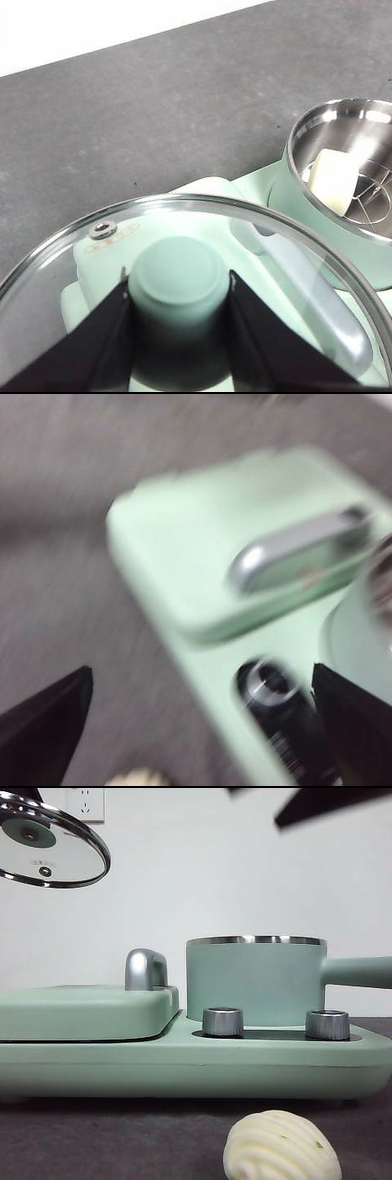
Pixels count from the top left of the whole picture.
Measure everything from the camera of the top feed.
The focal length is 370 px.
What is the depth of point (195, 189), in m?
0.351
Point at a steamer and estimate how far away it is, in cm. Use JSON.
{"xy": [297, 192], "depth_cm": 30.2}
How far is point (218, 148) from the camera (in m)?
0.499
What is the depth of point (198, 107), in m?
0.544
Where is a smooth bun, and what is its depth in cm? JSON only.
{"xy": [333, 182], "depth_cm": 31.9}
